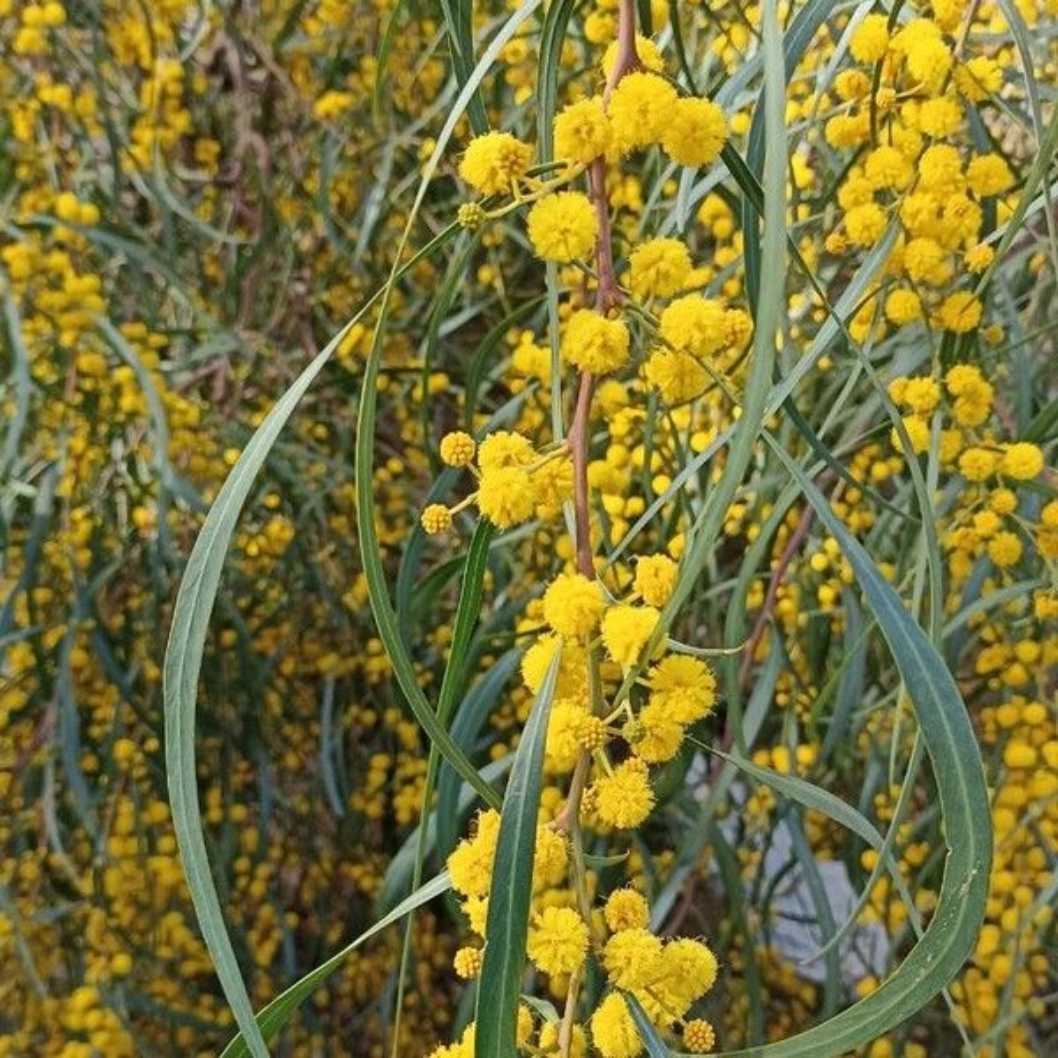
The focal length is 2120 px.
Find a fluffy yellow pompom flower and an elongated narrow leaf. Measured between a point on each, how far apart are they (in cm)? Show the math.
Fluffy yellow pompom flower: at (640, 110), depth ≈ 31.3 cm
Elongated narrow leaf: at (191, 665), depth ≈ 29.9 cm
Offset across the image ≈ 10.3 cm
Depth offset = 31.3 - 29.9 = 1.4 cm
Straight-line distance = √(offset across the image² + depth offset²) = √(10.3² + 1.4²) = 10.4 cm
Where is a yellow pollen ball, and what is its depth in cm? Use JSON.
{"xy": [563, 226], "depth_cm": 31.4}
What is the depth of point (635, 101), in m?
0.31
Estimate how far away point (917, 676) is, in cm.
29.3
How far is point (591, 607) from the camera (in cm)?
30.6
